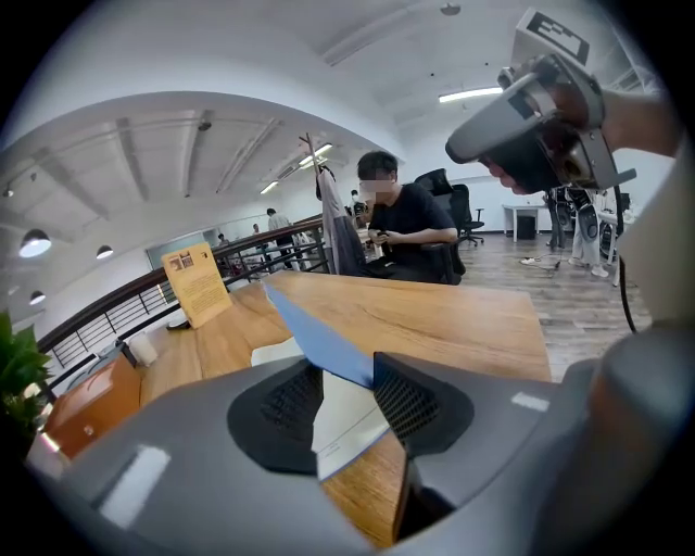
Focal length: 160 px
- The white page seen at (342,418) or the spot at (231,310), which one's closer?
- The white page seen at (342,418)
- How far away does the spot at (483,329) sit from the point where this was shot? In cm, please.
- 19.5 cm
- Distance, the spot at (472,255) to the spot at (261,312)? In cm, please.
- 320.8 cm
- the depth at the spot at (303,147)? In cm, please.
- 388.3 cm
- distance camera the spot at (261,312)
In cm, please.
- 42.4 cm
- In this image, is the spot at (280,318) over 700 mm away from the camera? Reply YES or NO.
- NO
